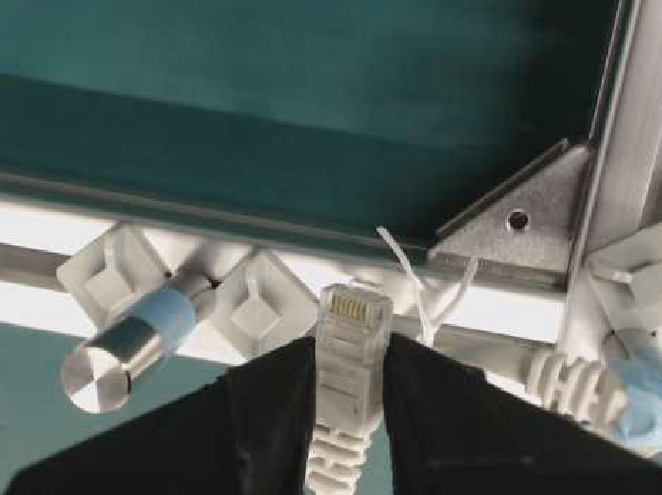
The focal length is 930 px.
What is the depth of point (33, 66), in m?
0.221
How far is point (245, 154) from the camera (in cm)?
21.8
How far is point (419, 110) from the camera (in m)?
0.209
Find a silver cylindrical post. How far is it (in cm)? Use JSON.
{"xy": [103, 367], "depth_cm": 14.8}
